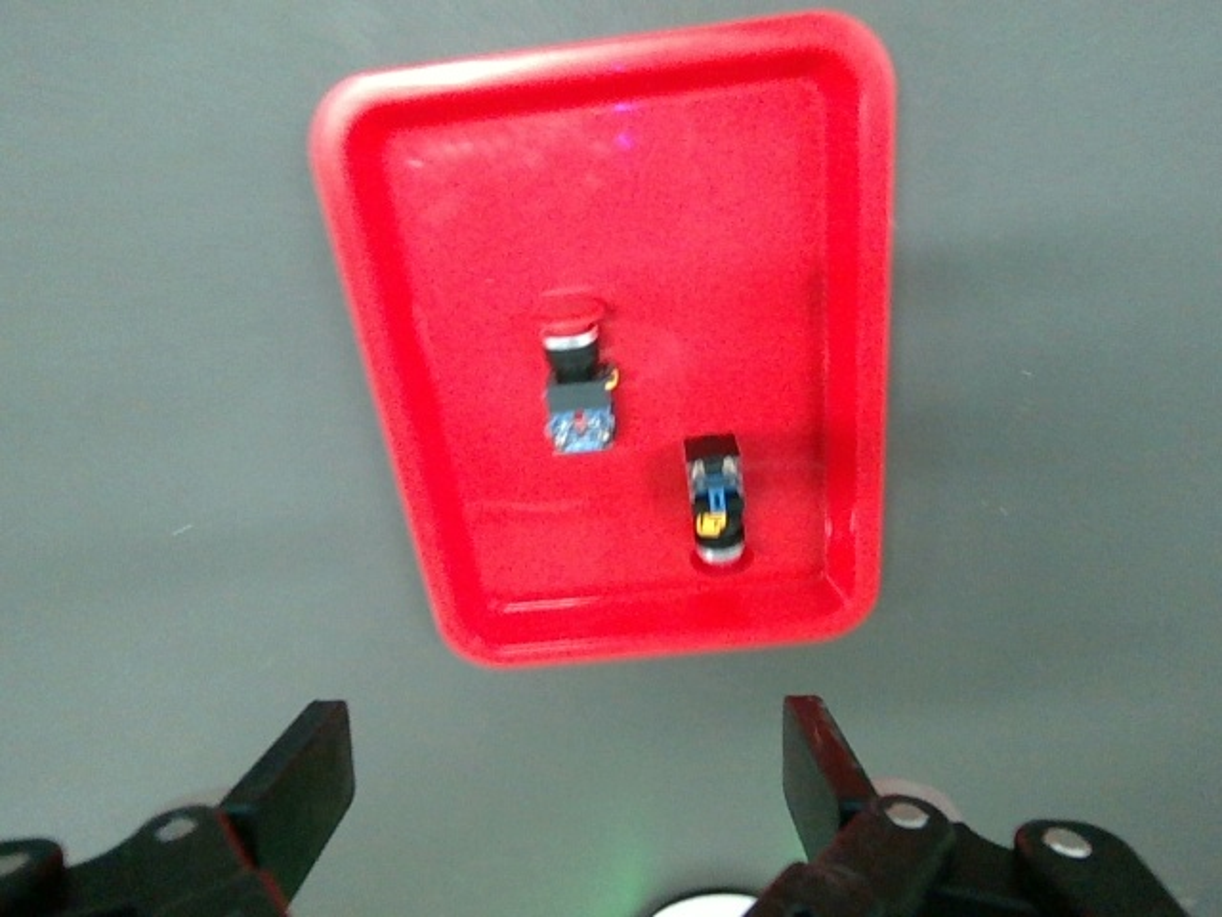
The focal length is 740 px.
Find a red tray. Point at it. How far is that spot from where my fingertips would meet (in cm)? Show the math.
Where the fingertips would meet: pixel (570, 746), depth ≈ 16.4 cm
Red tray: pixel (457, 287), depth ≈ 38.9 cm
Ahead = object depth - fingertip depth = 38.9 - 16.4 = 22.5 cm
Right of the fingertips ≈ -7.4 cm
Down from the fingertips ≈ -15.7 cm
Straight-line distance = √(ahead² + right² + down²) = √(22.5² + (-7.4)² + (-15.7)²) = 28.4 cm
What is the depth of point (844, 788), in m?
0.116
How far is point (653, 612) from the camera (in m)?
0.458
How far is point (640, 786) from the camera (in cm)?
53.2
